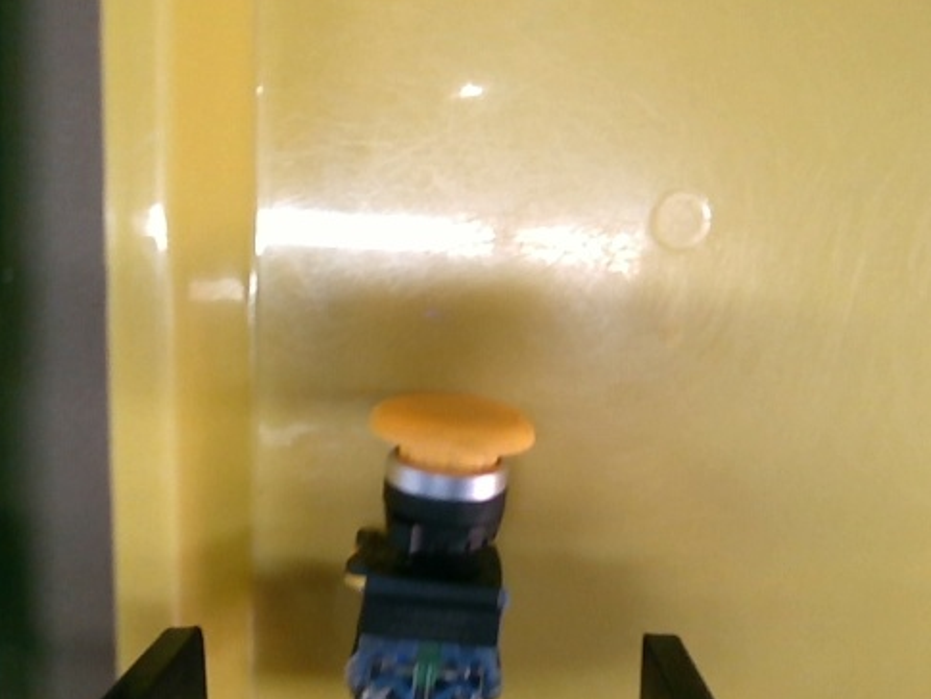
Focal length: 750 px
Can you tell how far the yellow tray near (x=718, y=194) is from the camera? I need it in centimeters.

18.9

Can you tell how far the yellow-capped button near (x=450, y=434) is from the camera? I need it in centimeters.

17.1

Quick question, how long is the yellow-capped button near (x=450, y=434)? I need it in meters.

0.039

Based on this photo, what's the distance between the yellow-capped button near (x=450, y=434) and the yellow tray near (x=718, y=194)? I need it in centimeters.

9.2

